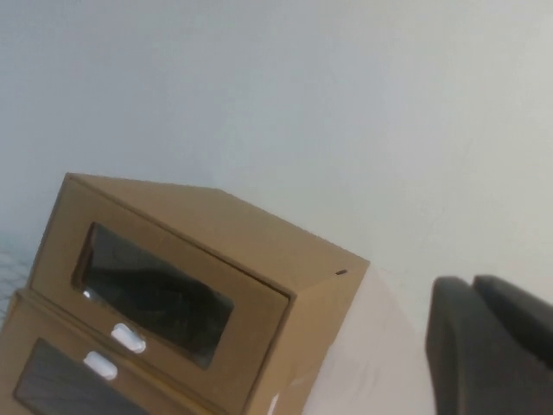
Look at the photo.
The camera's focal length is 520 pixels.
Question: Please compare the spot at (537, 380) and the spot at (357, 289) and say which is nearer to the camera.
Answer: The spot at (537, 380)

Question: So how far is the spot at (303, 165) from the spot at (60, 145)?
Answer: 48.4 centimeters

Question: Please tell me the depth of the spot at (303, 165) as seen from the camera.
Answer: 84.1 centimeters

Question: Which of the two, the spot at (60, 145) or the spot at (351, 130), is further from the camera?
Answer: The spot at (60, 145)

